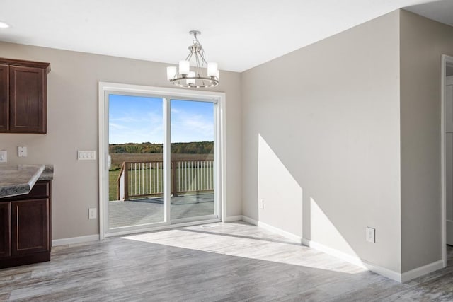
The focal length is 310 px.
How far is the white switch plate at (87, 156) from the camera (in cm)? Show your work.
Endpoints: (77, 155), (96, 155)
Actual size: about 25.2 cm
Size in the image = 96 - 77 = 19 px
Distance = focal length * actual size / size in the image = 310 * 25.2 / 19 = 411.2 cm
